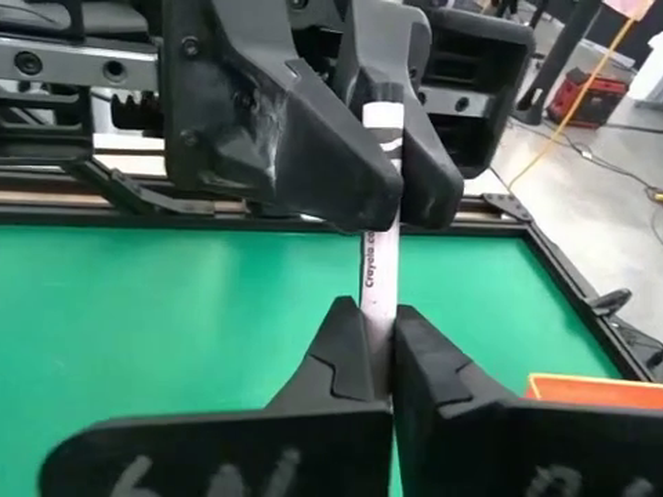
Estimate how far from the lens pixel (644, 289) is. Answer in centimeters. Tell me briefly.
The estimated depth of pixel (644, 289) from the camera is 209.7 centimeters.
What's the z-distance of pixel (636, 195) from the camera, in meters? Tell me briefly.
The camera sees pixel (636, 195) at a depth of 2.821 meters.
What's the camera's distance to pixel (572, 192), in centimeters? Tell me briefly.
Relative to the camera, pixel (572, 192) sits at a depth of 265.2 centimeters.
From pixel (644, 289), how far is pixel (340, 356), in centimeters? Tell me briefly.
The straight-line distance between pixel (644, 289) and pixel (340, 356) is 251.7 centimeters.
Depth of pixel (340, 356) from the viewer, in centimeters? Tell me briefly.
The z-distance from the camera to pixel (340, 356) is 7.5 centimeters.
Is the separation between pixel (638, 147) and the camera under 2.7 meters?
No.
